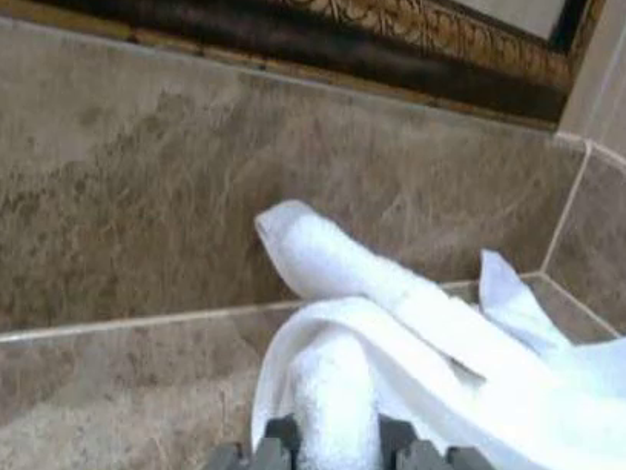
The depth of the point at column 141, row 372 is 24 centimetres.
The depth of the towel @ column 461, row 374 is 22 centimetres.
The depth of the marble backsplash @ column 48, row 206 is 22 centimetres.
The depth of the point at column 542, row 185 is 45 centimetres.
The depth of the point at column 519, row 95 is 37 centimetres.
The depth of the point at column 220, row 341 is 28 centimetres.
